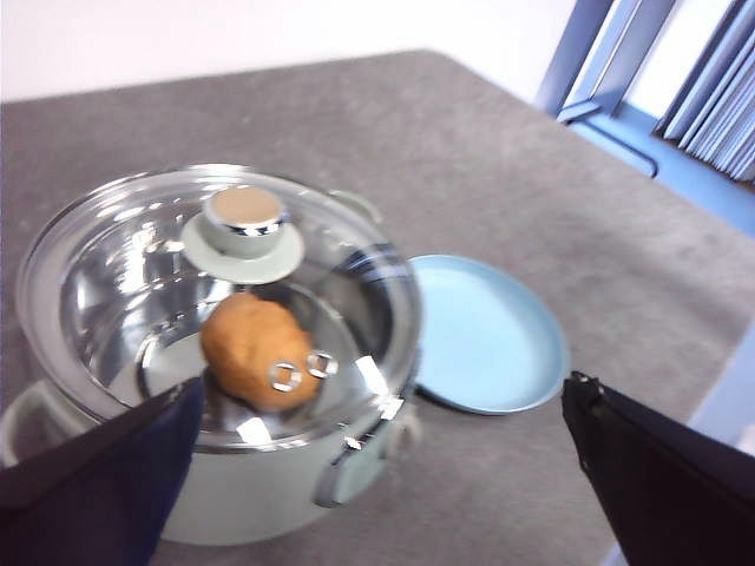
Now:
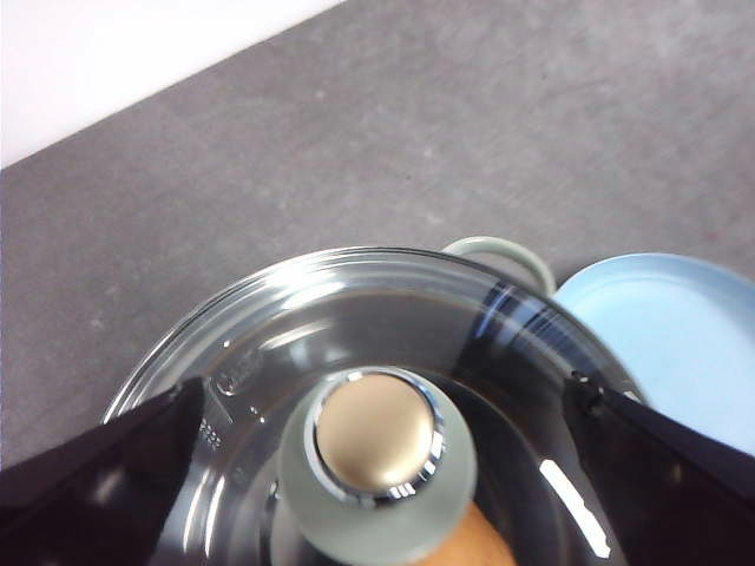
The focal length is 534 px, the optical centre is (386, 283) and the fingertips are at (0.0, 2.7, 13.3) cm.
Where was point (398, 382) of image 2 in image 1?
[264, 195]
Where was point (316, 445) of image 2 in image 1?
[211, 206]
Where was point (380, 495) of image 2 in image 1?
[239, 230]
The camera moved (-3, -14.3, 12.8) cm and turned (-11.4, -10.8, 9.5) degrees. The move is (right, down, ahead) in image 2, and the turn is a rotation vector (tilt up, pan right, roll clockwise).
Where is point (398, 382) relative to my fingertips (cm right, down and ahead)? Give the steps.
Same point in image 1: (264, 195)
Lens distortion: small
Without the rotation = (264, 195) rotated by (11.4, 10.8, -9.5) degrees = (341, 99)
Disparity in y = 99 − 382 = -283 px
Pixels from centre = 99 − 283 = -184 px
Depth = (focal length × move down − pixels from centre × move ahead) / disparity = (534 × (-14.3) − (-184) × 12.8) / (-283) = (-7636.2 − (-2355.2)) / (-283) = -5281 / (-283) = 18.7 cm
Right of the camera = (x − centre x) × depth / focal length = (398 − 386) × 18.7 / 534 = 0.4 cm
Down from the camera = (y − centre y) × depth / focal length = (382 − 283) × 18.7 / 534 = 3.5 cm
From the fingertips = (right, down, depth) − fingertips = (0.4, 3.5, 18.7) − (0.0, 2.7, 13.3) = (0.4, 0.8, 5.4) cm
Is that point where the fingertips would close? no
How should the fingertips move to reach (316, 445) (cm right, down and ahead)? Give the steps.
Same point in image 1: (211, 206)
Lens distortion: small
Without the rotation = (211, 206) rotated by (11.4, 10.8, -9.5) degrees = (293, 122)
Disparity in y = 122 − 445 = -323 px
Pixels from centre = 122 − 283 = -161 px
Depth = (focal length × move down − pixels from centre × move ahead) / disparity = (534 × (-14.3) − (-161) × 12.8) / (-323) = (-7636.2 − (-2060.8)) / (-323) = -5575.4 / (-323) = 17.3 cm
Right of the camera = (x − centre x) × depth / focal length = (316 − 386) × 17.3 / 534 = -2.3 cm
Down from the camera = (y − centre y) × depth / focal length = (445 − 283) × 17.3 / 534 = 5.2 cm
From the fingertips = (right, down, depth) − fingertips = (-2.3, 5.2, 17.3) − (0.0, 2.7, 13.3) = (-2.3, 2.5, 4.0) cm
Is that point where the fingertips would close? no
